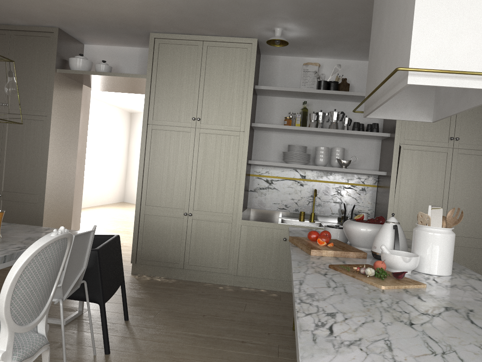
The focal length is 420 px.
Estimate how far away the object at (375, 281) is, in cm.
168.0
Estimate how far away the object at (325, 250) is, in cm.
224.2
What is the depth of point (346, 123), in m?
4.189
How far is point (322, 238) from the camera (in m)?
2.207
